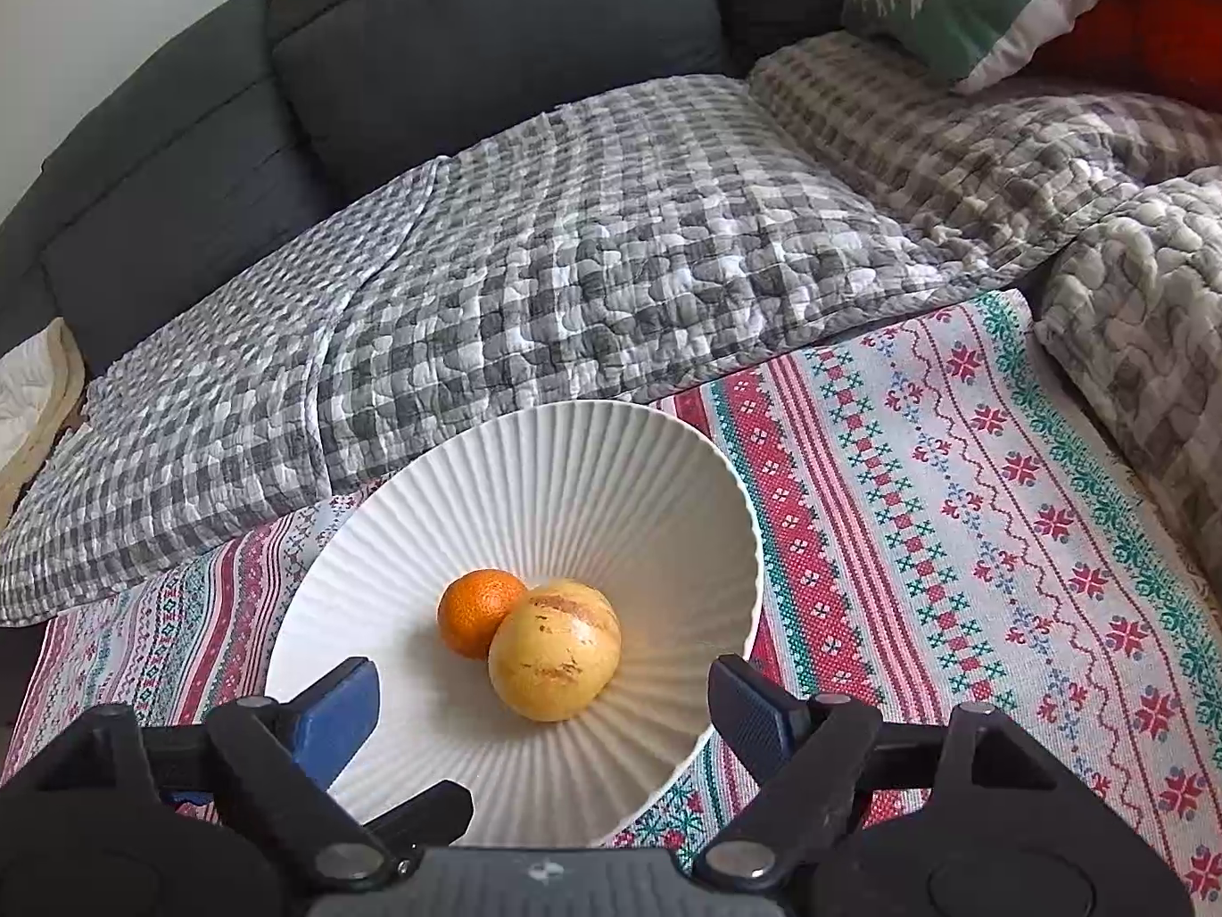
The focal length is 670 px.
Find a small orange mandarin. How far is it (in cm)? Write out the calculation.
Position in the image: (480, 612)
Edges: (448, 649), (499, 570)
Span in pixels = sqrt((499 - 448)^2 + (649 - 570)^2) = 94 px
Physical span: about 3.7 cm
Depth = focal length * physical span / span in pixels = 670 * 3.7 / 94 = 26.4 cm
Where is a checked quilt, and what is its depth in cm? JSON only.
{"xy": [549, 264], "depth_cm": 36.2}
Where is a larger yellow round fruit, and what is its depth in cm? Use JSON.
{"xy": [554, 652], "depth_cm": 21.0}
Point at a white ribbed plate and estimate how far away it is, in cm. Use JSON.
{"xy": [594, 460], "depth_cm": 28.0}
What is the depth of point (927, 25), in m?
0.274
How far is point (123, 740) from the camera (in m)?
0.072
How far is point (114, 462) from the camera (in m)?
0.501
